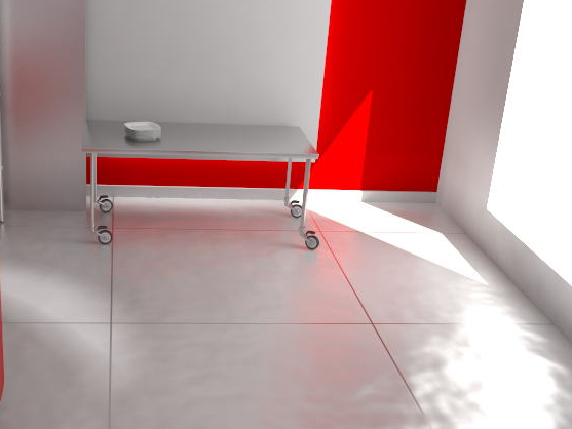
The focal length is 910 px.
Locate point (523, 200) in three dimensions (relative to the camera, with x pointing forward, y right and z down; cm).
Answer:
(653, 166, -9)

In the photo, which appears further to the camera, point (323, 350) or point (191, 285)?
point (191, 285)

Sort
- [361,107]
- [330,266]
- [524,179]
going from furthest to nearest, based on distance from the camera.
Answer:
[361,107] → [524,179] → [330,266]

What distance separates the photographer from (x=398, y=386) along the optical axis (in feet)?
15.2

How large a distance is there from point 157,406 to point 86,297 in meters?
1.27

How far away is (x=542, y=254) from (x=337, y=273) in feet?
4.20

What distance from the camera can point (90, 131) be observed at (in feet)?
20.3

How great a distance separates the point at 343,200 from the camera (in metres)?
7.36

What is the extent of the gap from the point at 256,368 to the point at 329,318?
78 cm

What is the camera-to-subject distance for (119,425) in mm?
4059

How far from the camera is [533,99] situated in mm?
6278

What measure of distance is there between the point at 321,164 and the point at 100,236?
2.01 m

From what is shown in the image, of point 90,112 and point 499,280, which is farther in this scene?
point 90,112

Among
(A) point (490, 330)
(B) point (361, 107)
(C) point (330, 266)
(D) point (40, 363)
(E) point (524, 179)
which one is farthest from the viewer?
(B) point (361, 107)

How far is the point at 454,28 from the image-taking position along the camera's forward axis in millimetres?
7056

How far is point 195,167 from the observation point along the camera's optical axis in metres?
7.08

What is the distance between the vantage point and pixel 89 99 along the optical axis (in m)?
6.46

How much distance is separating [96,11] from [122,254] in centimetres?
169

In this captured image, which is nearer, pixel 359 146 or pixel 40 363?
pixel 40 363

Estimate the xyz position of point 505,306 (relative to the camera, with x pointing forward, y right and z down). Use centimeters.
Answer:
(568, 135, 57)

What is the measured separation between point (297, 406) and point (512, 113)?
292 cm

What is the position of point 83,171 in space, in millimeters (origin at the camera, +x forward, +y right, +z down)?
(6561, -1467, -309)

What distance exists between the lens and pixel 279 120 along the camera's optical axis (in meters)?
6.76
